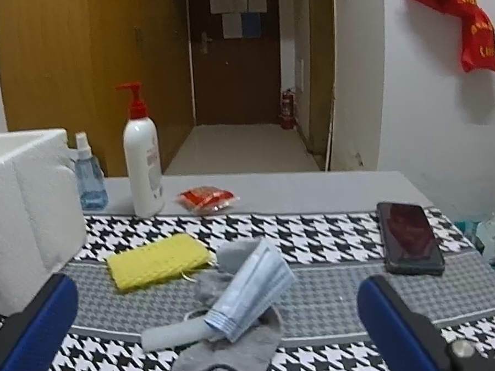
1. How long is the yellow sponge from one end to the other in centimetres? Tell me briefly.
Around 11.7 cm, longest side.
